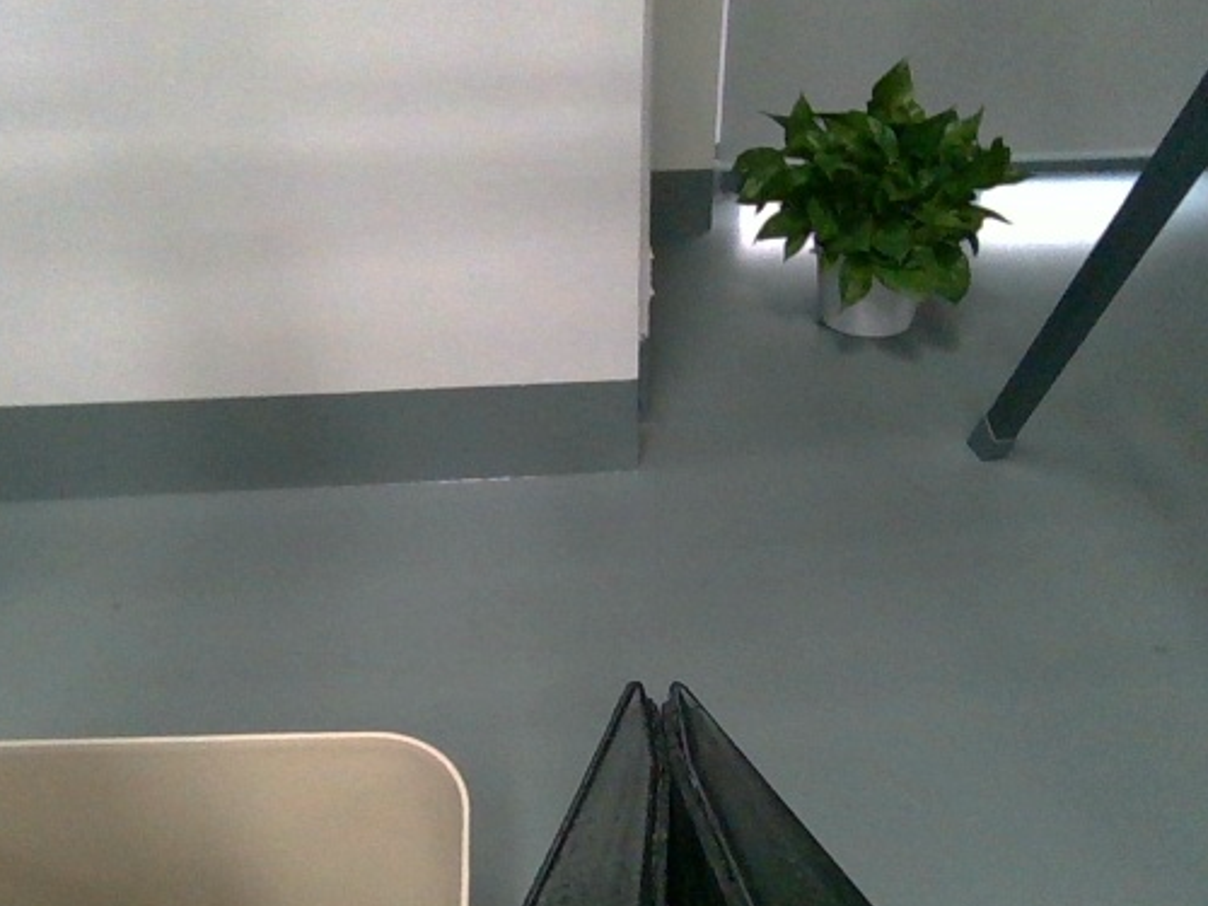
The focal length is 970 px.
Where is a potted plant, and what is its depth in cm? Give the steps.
Pixel: (873, 204)
Edges: (787, 114), (963, 246)
Size in the image = sqrt((963 - 787)**2 + (246 - 114)**2) = 220 px
True size ~ 32.1 cm
Distance = focal length * true size / size in the image = 970 * 32.1 / 220 = 141.5 cm
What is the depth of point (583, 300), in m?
0.965
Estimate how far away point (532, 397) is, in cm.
101.8
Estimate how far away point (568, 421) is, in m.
1.040
